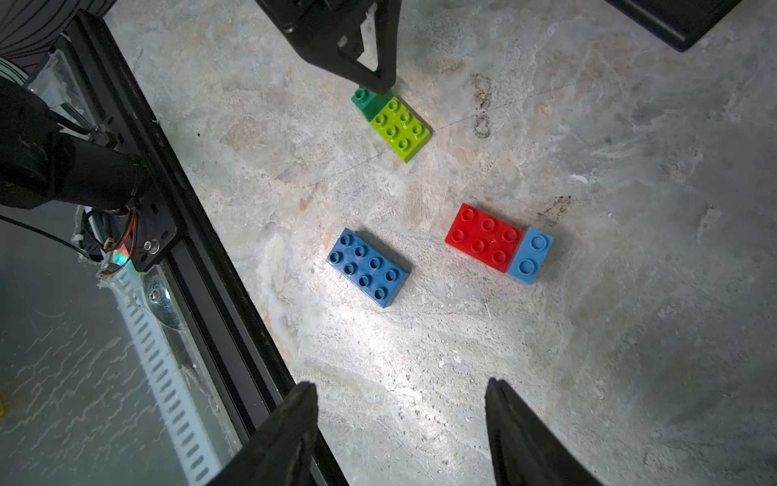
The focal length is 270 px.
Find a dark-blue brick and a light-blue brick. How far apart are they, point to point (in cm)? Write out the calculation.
Dark-blue brick: at (367, 267), depth ≈ 21.5 cm
Light-blue brick: at (530, 254), depth ≈ 17.0 cm
Difference in the image plane ≈ 10.6 cm
Depth difference = 21.5 − 17.0 = 4.5 cm
Total distance = √(difference in the image plane² + depth difference²) = √(10.6² + 4.5²) = 11.5 cm
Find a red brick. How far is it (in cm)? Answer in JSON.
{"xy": [483, 238], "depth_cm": 19.5}
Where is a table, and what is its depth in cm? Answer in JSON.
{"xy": [631, 169], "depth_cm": 19.1}
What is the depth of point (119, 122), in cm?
33.7
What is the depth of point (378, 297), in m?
0.21
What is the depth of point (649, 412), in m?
0.18
